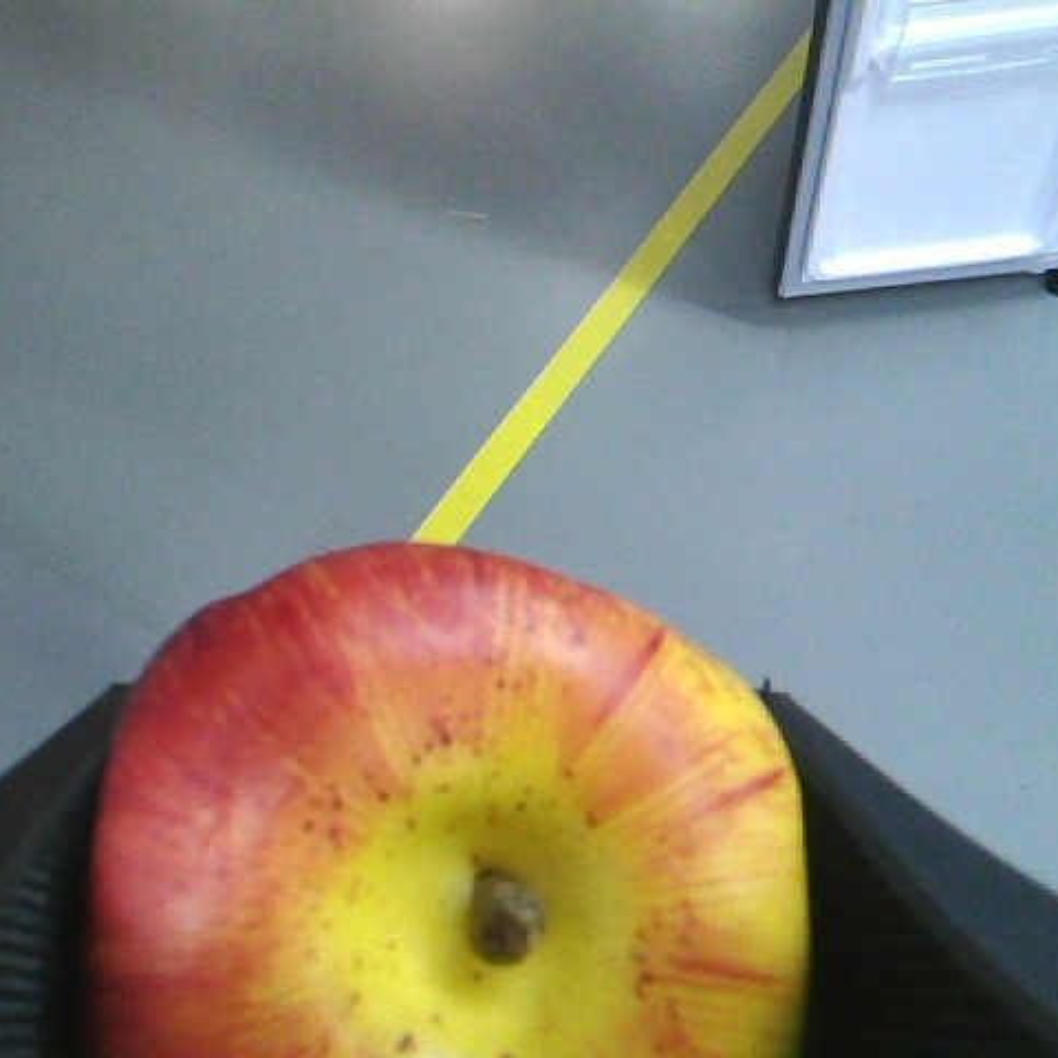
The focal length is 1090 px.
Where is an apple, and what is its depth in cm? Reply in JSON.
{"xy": [435, 803], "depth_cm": 9.6}
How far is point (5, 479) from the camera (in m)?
1.494
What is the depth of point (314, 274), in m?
1.685
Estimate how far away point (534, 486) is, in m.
1.382
